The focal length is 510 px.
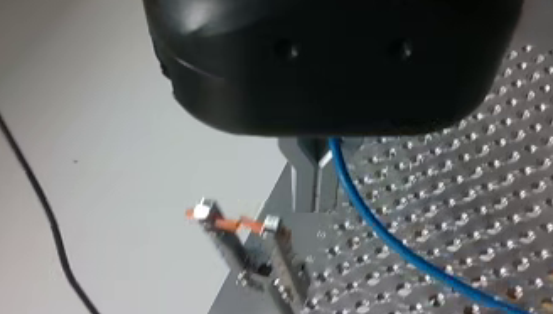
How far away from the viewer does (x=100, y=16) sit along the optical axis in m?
1.754

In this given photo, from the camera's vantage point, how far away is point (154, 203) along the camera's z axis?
1221mm

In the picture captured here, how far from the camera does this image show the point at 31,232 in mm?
1272

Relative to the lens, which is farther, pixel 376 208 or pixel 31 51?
pixel 31 51

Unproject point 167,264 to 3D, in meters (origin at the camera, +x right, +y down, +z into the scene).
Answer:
(-0.238, 0.235, 1.115)

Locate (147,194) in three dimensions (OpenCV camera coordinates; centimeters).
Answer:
(-31.3, 9.2, 124.2)

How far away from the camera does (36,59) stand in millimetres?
1687

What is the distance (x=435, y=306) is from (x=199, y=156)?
3.313 ft

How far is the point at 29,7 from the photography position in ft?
6.183

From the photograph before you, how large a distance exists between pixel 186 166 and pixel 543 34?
95.8 cm

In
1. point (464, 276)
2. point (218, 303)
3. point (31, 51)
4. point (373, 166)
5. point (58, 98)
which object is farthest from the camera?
point (31, 51)

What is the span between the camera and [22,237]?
4.162 feet

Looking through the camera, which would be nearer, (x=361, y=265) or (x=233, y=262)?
(x=233, y=262)

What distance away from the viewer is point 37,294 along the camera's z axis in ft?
3.818

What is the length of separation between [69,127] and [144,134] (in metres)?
0.249

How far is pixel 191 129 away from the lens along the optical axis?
52.69 inches

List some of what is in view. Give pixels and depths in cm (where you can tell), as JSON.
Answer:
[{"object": "black cord", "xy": [29, 174]}, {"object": "orange clip", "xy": [231, 227], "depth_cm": 18.6}, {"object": "cable", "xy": [420, 267]}]

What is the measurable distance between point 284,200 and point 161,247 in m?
0.830
